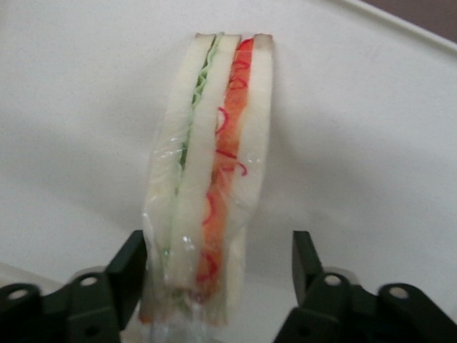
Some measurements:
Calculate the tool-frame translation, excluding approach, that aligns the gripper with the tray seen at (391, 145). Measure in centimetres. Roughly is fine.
10 cm to the right, 3 cm up

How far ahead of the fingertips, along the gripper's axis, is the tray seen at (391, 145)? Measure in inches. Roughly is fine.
2 in

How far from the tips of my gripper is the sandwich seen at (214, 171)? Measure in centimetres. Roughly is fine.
4 cm

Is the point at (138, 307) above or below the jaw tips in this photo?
below

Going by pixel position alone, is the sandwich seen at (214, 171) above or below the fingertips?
above

